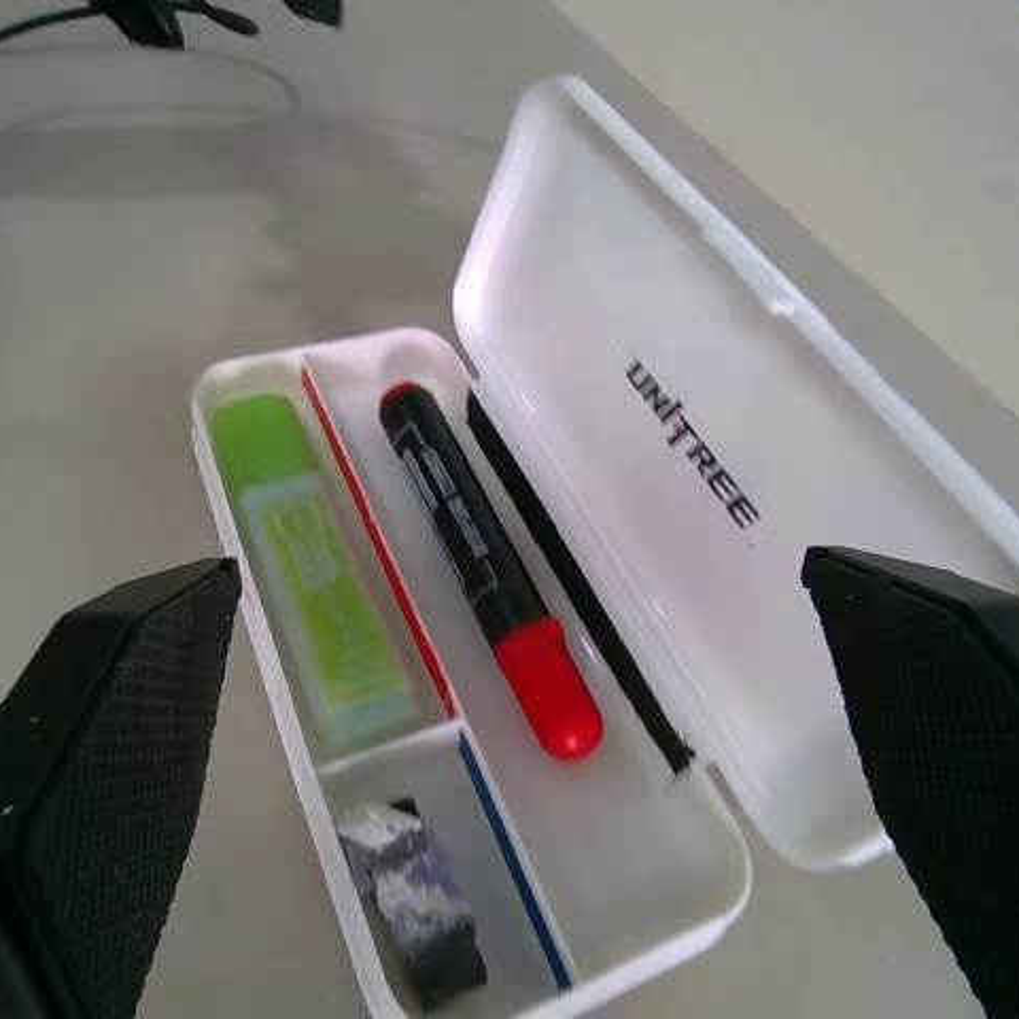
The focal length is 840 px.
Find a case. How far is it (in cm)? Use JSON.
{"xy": [695, 425], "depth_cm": 20.4}
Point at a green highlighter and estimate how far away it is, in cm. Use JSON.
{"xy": [359, 695], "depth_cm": 21.2}
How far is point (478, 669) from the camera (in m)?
0.23
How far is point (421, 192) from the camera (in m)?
0.39
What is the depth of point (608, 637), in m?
0.23
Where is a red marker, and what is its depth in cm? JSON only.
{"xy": [525, 637], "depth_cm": 21.7}
